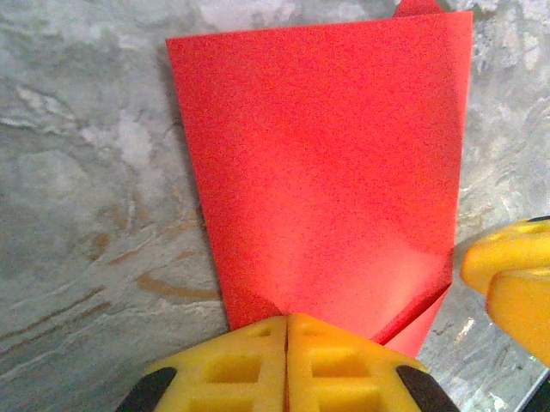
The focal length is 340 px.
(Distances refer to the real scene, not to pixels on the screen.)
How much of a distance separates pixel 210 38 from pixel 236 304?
58 mm

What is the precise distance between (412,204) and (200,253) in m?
0.073

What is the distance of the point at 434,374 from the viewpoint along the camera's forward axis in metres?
0.155

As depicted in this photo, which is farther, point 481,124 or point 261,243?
point 481,124

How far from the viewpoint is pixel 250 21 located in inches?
2.63

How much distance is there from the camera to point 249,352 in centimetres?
7.0

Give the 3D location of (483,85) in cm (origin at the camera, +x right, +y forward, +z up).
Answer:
(7.2, 11.8, 4.3)

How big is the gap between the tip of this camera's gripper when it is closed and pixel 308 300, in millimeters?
11

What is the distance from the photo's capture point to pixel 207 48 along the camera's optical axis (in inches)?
2.45

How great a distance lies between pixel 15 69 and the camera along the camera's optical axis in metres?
0.049

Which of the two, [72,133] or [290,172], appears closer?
[72,133]

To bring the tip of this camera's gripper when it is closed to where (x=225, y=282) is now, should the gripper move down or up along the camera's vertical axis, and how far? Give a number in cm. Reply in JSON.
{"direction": "up", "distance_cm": 1.7}

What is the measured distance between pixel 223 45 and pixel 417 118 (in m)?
0.064

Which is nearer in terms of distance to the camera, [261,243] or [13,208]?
[13,208]

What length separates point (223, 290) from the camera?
0.078 meters

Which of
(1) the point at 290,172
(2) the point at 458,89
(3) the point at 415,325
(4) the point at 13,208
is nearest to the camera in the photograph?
(4) the point at 13,208

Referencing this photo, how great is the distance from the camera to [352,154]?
0.295ft

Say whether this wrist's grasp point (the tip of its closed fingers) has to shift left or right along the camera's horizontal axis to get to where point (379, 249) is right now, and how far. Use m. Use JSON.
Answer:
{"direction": "right", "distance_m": 0.031}

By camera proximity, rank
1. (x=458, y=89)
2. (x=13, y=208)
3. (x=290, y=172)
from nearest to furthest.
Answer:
1. (x=13, y=208)
2. (x=290, y=172)
3. (x=458, y=89)

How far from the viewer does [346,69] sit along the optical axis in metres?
0.082

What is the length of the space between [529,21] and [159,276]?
0.155 m

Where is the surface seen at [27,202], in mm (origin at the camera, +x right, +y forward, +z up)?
(-41, 54, 1)

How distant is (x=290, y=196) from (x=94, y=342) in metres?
0.051

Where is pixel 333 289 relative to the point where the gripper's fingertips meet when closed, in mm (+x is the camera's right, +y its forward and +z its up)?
(15, 7, 10)

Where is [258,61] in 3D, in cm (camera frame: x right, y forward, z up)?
(-0.4, 6.9, 3.0)

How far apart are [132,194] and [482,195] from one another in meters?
0.134

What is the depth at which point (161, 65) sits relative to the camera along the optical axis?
0.060m
